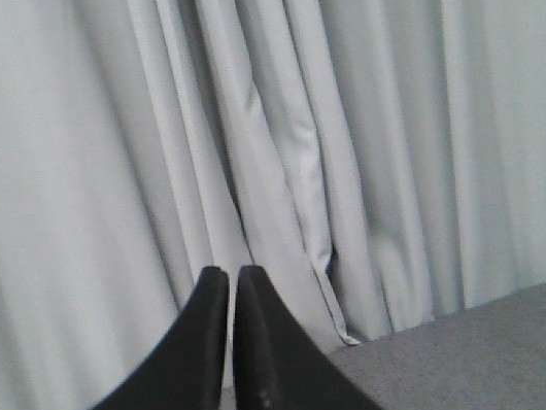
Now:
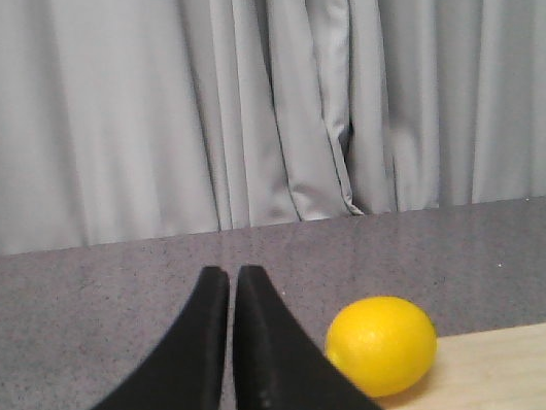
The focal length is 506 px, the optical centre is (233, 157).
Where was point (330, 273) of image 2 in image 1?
out of view
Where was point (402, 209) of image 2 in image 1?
[398, 328]
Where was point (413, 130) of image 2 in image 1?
[397, 243]
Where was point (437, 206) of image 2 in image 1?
[433, 319]
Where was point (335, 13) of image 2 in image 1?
[302, 135]
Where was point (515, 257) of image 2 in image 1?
[543, 393]
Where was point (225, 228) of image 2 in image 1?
hidden
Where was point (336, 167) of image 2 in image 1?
[326, 301]
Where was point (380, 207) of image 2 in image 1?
[376, 332]
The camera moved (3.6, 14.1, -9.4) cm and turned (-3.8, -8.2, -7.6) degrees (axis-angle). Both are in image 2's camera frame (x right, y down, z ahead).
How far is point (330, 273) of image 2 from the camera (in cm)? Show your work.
Match in image 1: out of view, so can't triangulate
Depth by eye ~ 59.0 cm
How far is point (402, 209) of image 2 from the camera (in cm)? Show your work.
Match in image 1: (398, 328)
Lens distortion: small
With the camera's turn undone = (398, 328) rotated by (3.8, 8.2, 7.6) degrees = (454, 325)
Parallax in y = 325 - 209 = 116 px
Pixels from centre = 325 - 157 = 168 px
Depth = (focal length * move down - pixels from centre * move ahead) / parallax = (506 * 14.1 - 168 * (-9.4)) / 116 = (7134.6 - (-1579.2)) / 116 = 8713.8 / 116 = 75.1 cm
